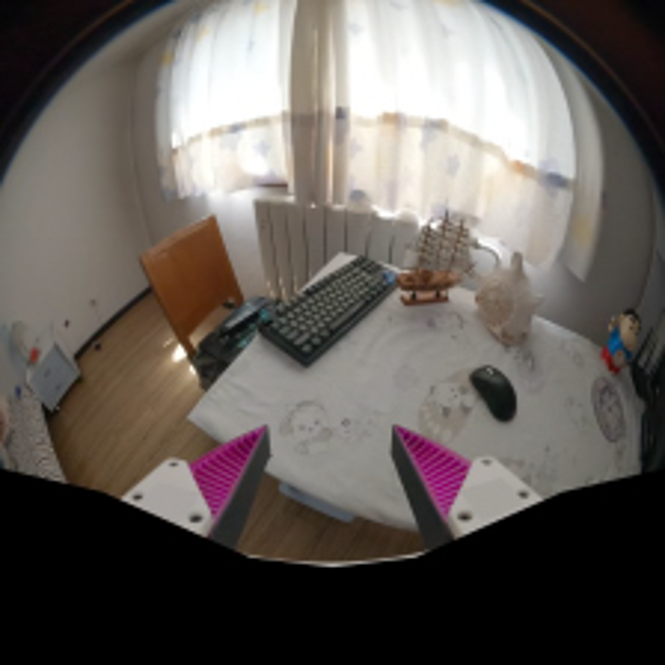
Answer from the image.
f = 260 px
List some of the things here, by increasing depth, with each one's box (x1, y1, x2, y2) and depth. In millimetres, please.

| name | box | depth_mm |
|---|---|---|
| black computer mouse | [469, 365, 517, 422] | 386 |
| black keyboard | [261, 258, 398, 365] | 526 |
| wooden model ship | [398, 214, 472, 306] | 529 |
| wooden chair | [140, 217, 243, 359] | 802 |
| white radiator | [255, 199, 422, 300] | 1015 |

